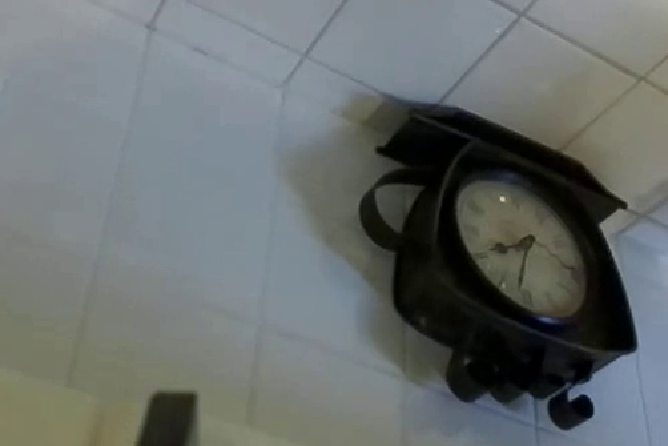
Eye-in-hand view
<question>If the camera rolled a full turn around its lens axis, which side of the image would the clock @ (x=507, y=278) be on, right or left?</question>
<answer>right</answer>
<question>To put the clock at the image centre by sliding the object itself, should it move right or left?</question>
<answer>left</answer>
